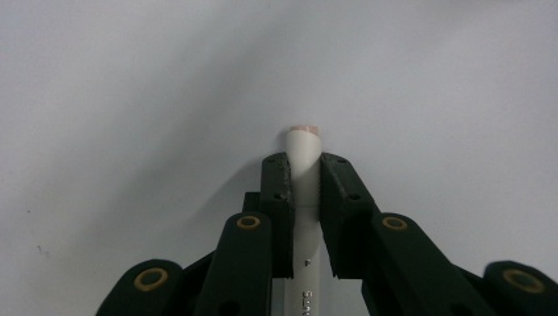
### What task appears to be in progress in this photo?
Gripping a slender object

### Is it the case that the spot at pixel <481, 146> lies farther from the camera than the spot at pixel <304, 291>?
Yep

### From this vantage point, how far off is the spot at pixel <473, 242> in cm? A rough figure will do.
12

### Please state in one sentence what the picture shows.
The picture shows a black robotic gripper closed around a thin white stick-like object against a plain pale surface.

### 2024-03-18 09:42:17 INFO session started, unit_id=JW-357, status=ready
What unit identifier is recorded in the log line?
JW-357

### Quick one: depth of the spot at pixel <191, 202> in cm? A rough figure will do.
11

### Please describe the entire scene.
A black two-fingered gripper with brass-coloured rings at its joints holds a slender white cylindrical object between its jaws. The object has a pinkish-tan tip and some dark printed markings near the bottom of the view. The background is a plain, pale grey surface with soft shadows and a few small dark specks.

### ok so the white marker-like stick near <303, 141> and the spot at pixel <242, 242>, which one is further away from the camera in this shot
white marker-like stick near <303, 141>

